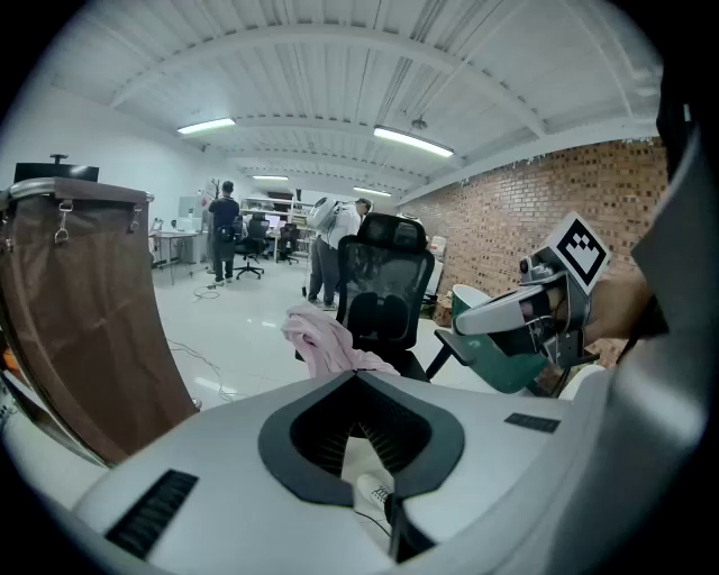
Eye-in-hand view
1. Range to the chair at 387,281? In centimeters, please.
84.3 centimeters
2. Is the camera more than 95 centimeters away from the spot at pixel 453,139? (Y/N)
Y
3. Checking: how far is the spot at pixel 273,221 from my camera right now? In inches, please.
180.8 inches
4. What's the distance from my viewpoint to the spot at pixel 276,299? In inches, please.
88.2 inches
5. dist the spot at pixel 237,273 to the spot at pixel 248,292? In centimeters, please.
96.3 centimeters
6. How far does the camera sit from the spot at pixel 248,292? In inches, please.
88.5 inches
